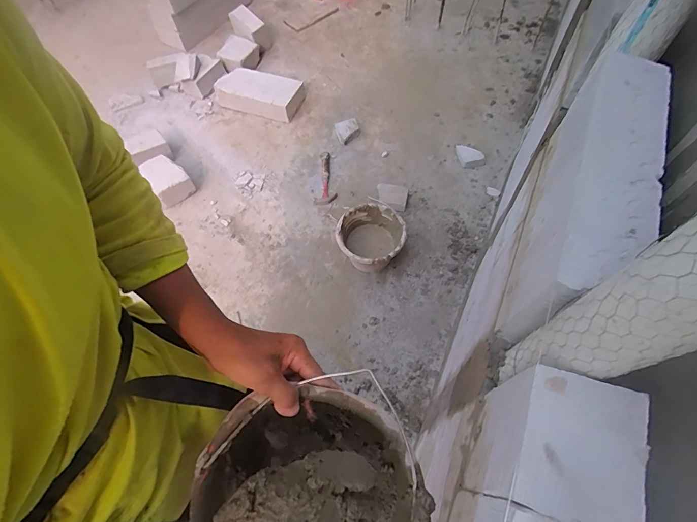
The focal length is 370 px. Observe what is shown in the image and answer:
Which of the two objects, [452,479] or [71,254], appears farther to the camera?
[452,479]

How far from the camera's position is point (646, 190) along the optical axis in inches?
18.84

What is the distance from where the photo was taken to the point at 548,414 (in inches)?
13.28

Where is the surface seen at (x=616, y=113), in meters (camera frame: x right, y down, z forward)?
(0.438, -0.240, 0.598)

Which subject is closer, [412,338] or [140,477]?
[140,477]

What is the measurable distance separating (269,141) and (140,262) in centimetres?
160.7

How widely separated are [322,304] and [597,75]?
100.1 cm

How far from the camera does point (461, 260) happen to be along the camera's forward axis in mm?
1443

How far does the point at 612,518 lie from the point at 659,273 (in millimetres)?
208

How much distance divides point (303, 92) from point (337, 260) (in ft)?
3.477

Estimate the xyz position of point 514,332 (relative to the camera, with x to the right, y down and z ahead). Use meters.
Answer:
(0.248, 0.107, 0.551)

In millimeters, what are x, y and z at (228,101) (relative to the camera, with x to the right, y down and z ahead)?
(-625, -828, 1925)

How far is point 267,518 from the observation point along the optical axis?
0.900 feet

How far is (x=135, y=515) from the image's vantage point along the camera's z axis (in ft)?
1.109

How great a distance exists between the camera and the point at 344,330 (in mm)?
1305

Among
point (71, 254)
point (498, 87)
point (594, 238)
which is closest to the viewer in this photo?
point (71, 254)

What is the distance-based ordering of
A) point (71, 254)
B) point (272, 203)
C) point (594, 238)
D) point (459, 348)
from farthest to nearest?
1. point (272, 203)
2. point (459, 348)
3. point (594, 238)
4. point (71, 254)

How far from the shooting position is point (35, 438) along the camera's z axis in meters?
0.217

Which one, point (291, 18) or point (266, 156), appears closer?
point (266, 156)

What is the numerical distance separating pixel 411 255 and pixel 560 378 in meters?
1.120

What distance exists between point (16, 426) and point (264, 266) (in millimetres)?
1268

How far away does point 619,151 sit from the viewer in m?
0.536

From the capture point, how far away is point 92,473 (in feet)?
0.959
